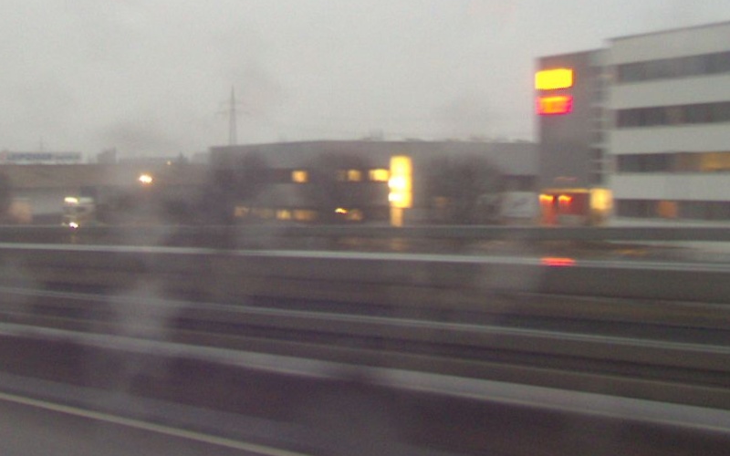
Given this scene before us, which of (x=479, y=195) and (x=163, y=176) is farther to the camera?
(x=479, y=195)

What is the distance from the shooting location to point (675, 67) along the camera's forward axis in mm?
69565

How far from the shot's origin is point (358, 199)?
2192 inches

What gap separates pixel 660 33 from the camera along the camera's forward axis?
70.2 meters

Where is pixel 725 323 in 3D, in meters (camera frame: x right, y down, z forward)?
(1.98, 0.51, 5.62)

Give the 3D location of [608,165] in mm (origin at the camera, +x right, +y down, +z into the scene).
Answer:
(18015, -4723, 73836)

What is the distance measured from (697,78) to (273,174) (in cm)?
3057

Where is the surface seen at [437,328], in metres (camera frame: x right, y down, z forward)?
(0.45, 0.64, 6.19)

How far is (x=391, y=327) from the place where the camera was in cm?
634

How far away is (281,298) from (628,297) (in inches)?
111

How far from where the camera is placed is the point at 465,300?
6400mm

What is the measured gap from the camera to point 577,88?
266ft

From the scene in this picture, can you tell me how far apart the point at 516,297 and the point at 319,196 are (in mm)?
50390

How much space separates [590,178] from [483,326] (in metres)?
76.3

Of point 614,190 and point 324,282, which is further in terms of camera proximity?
point 614,190

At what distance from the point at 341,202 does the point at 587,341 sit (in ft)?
165

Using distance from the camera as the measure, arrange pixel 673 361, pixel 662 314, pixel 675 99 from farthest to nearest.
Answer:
pixel 675 99, pixel 662 314, pixel 673 361

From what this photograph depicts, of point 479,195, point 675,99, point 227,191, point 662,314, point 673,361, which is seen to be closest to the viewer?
point 673,361

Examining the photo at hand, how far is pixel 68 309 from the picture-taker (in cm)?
793

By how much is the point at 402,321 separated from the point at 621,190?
6904 cm

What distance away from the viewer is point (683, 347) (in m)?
5.41

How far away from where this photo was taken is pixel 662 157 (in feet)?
231
